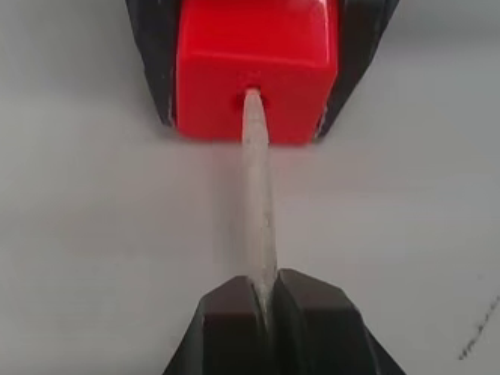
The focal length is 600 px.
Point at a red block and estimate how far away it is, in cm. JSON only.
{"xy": [258, 20], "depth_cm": 10.5}
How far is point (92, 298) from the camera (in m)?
0.115
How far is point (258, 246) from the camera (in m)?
0.106
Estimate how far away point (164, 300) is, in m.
0.115
